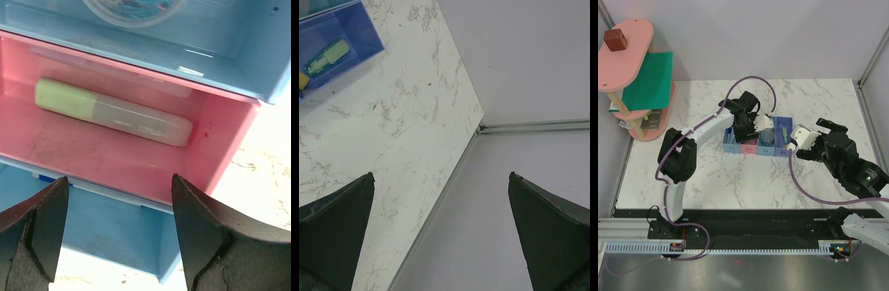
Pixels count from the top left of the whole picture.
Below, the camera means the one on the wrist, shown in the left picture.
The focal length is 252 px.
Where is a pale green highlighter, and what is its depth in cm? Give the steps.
Position in the image: (112, 112)
Edges: (35, 90), (189, 135)
Apparent span = sqrt((189 - 35)^2 + (135 - 90)^2) = 160 px
Real span: about 11.9 cm
Depth = focal length * real span / apparent span = 252 * 11.9 / 160 = 18.7 cm
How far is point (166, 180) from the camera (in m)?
0.16
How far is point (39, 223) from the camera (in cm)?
9.4
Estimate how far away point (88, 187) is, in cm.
15.2
